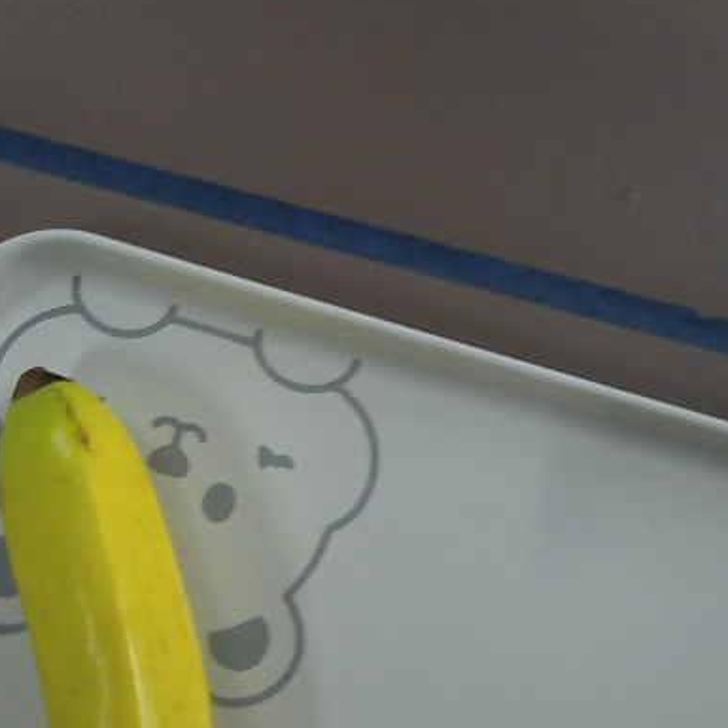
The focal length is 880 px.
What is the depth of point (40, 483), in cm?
21.4
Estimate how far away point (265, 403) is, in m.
0.247
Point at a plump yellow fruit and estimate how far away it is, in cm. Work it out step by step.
Position in the image: (86, 536)
Edges: (13, 573), (168, 538)
Size in pixels = √((168 - 13)² + (573 - 538)²) = 159 px
Actual size ≈ 3.8 cm
Depth = focal length × actual size / size in pixels = 880 × 3.8 / 159 = 21.0 cm
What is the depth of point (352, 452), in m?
0.245
